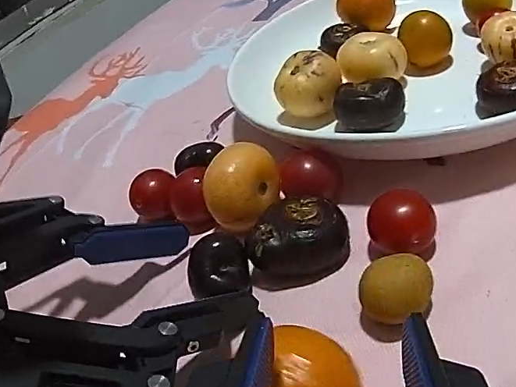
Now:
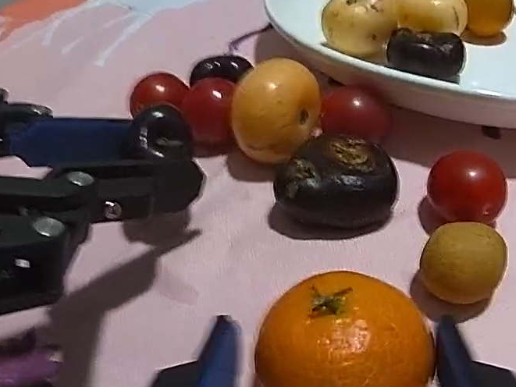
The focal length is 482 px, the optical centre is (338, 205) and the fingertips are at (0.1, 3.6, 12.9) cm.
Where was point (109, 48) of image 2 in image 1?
[113, 148]
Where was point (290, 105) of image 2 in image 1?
[246, 183]
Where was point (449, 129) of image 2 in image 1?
[395, 168]
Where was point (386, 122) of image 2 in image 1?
[334, 176]
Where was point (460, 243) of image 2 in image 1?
[383, 276]
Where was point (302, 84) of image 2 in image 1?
[255, 163]
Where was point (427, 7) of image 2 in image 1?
[365, 57]
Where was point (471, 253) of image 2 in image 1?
[393, 283]
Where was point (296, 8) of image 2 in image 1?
[256, 83]
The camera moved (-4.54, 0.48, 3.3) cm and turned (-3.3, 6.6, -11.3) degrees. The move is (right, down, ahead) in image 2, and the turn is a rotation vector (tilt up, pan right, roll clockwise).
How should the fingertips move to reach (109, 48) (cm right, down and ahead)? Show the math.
Same point in image 1: (113, 148)
Lens distortion: too large to triangulate
Depth by eye ~ 29.3 cm
Right of the camera ~ -15.8 cm
Down from the camera ~ -10.9 cm
From the fingertips = (right, down, depth) - fingertips = (-15.8, -10.9, 29.3) - (0.1, 3.6, 12.9) = (-15.9, -14.5, 16.4) cm
Between the fingers? no
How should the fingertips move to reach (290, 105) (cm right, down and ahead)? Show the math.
Same point in image 1: (246, 183)
Lens distortion: small
With the camera's turn undone = (246, 183) rotated by (3.3, -6.6, 11.3) degrees = (196, 130)
Disparity in x = 196 - 290 = -94 px
Pixels from centre = 196 - 338 = -142 px
Depth = (focal length * move right - pixels from centre * move ahead) / disparity = (482 * (-4.54) - (-142) * 3.3) / (-94) = (-2188.28 - (-468.6)) / (-94) = -1719.68 / (-94) = 18.3 cm
Right of the camera = (x - centre x) * depth / focal length = (290 - 338) * 18.3 / 482 = -1.8 cm
Down from the camera = (y - centre y) * depth / focal length = (105 - 205) * 18.3 / 482 = -3.8 cm
From the fingertips = (right, down, depth) - fingertips = (-1.8, -3.8, 18.3) - (0.1, 3.6, 12.9) = (-1.9, -7.4, 5.4) cm
Between the fingers? no
